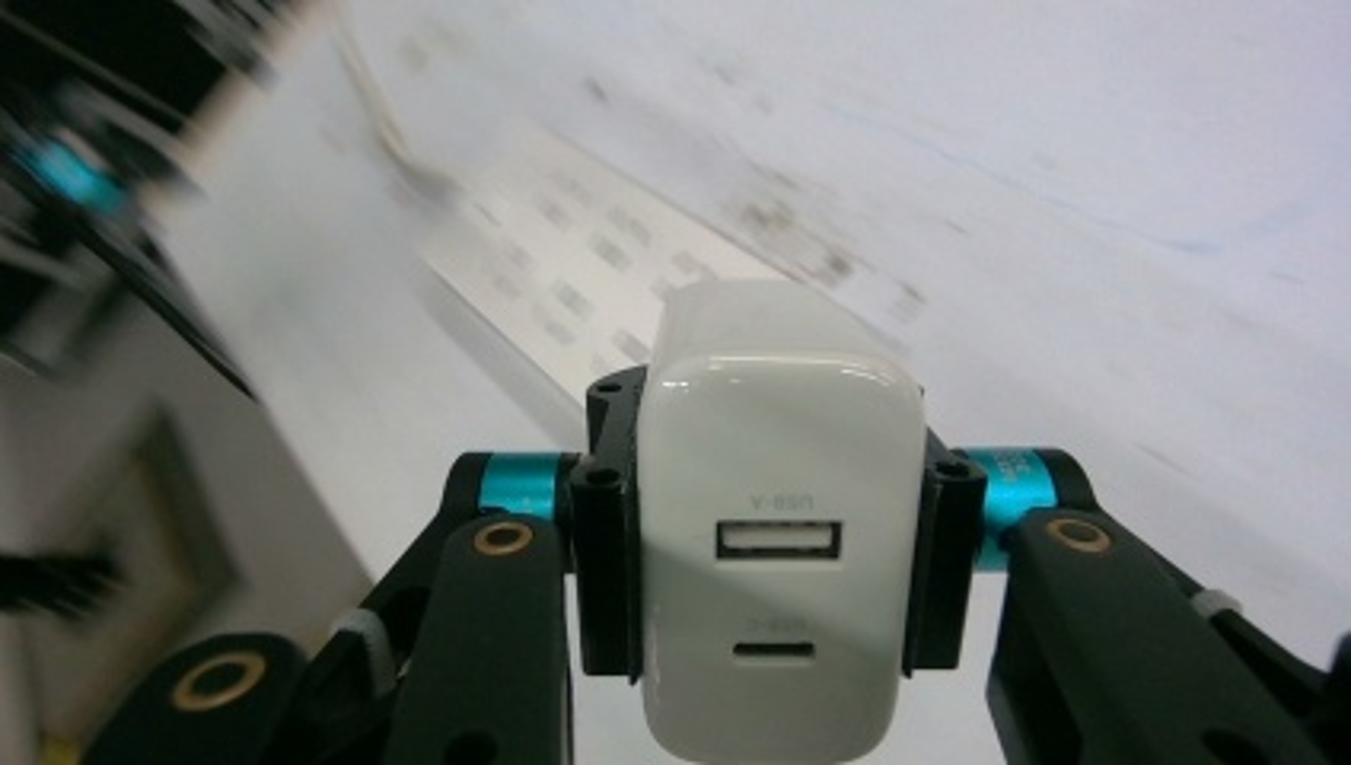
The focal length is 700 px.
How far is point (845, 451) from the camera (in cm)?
7.3
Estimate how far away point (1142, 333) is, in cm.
22.2
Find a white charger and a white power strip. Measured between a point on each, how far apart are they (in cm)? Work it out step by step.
White charger: pixel (782, 415), depth: about 7.3 cm
White power strip: pixel (565, 250), depth: about 30.3 cm
Offset in the image plane: about 8.5 cm
Depth offset = 30.3 - 7.3 = 23.0 cm
Total distance = sqrt(offset in the image plane^2 + depth offset^2) = sqrt(8.5^2 + 23.0^2) = 24.5 cm
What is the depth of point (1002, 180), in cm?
26.0
